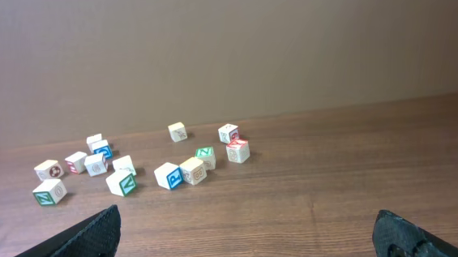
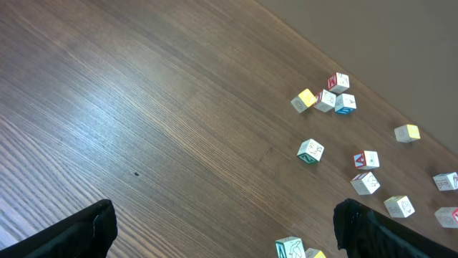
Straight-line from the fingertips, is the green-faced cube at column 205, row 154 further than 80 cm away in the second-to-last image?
No
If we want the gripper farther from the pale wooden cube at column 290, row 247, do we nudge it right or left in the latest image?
Left
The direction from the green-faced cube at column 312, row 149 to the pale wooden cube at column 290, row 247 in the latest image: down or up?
Down
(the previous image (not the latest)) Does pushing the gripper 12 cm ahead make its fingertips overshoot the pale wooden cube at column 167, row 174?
No
